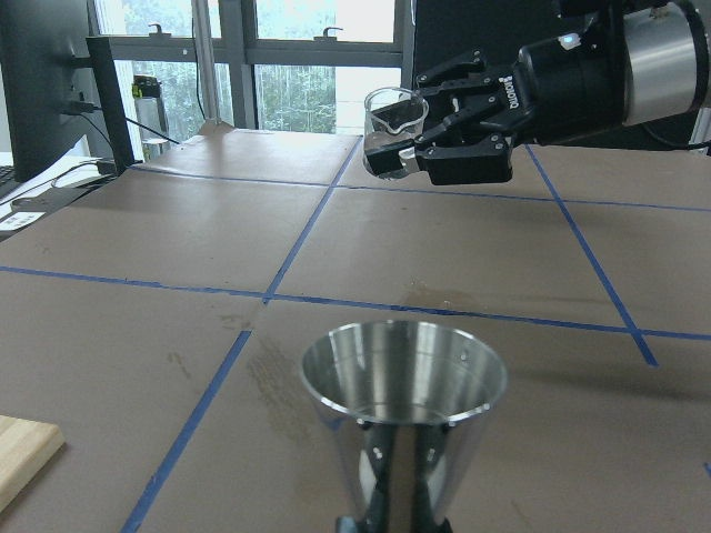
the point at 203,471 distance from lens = 373 mm
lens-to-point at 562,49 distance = 340 mm
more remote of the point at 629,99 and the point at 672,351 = the point at 672,351
